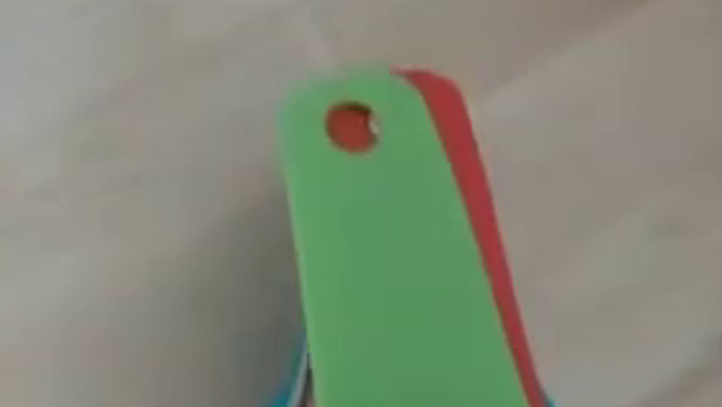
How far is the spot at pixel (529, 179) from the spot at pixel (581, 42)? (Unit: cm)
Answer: 3.9
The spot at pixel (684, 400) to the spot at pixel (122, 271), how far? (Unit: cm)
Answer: 16.0
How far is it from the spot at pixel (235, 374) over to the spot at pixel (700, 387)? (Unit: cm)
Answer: 13.1
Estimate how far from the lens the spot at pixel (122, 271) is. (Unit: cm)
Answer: 21.0
